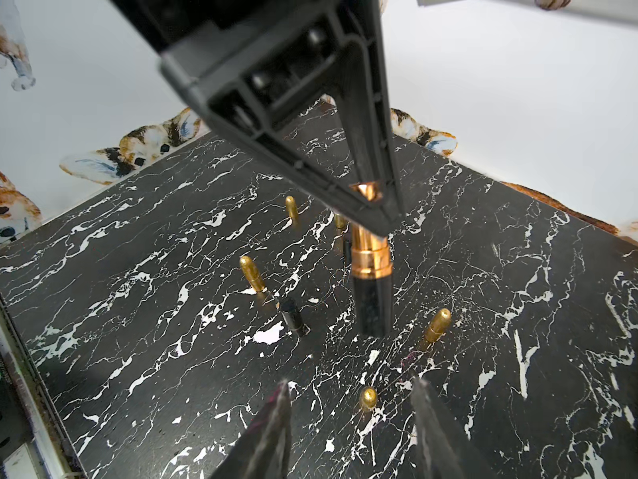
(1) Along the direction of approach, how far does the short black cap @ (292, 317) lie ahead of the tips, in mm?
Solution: Still 183 mm.
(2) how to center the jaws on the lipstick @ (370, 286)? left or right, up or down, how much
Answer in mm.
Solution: 6 mm right and 19 mm up should do it.
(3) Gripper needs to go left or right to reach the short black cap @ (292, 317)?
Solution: Confirmed: left.
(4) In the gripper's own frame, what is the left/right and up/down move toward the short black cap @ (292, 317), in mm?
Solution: Aligning the claw with the short black cap @ (292, 317) in gripper coordinates takes 74 mm left and 128 mm down.
